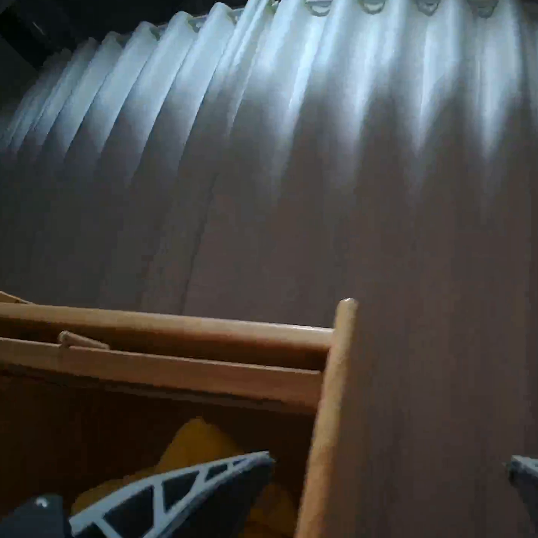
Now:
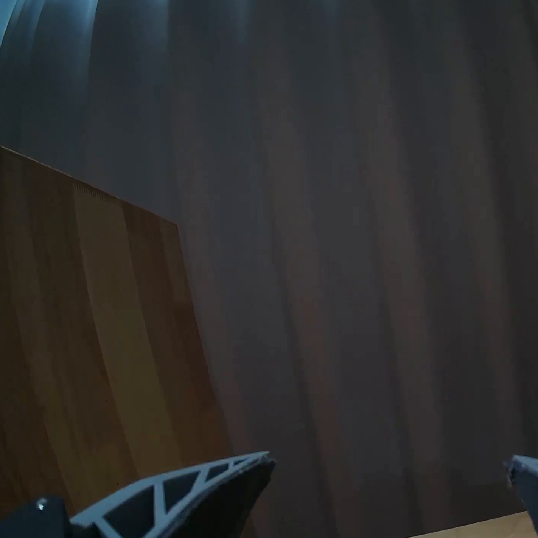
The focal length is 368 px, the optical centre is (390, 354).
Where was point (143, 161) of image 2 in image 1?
[311, 280]
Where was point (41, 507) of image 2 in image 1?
on the gripper
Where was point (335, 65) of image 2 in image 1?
[483, 246]
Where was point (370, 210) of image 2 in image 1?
[488, 368]
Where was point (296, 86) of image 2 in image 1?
[448, 256]
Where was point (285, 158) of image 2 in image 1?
[427, 310]
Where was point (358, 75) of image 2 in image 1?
[500, 258]
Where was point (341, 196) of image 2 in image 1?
[466, 351]
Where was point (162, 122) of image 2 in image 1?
[335, 255]
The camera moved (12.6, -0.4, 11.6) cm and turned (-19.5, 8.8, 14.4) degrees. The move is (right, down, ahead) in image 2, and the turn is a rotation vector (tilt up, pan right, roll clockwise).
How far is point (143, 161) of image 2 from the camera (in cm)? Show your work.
In image 1: (311, 280)
Lens distortion: too large to triangulate
Depth by eye ≈ 83.0 cm
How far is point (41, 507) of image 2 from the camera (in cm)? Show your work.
In image 1: it moves with the camera, so can't triangulate
Depth by eye ≈ 5.2 cm
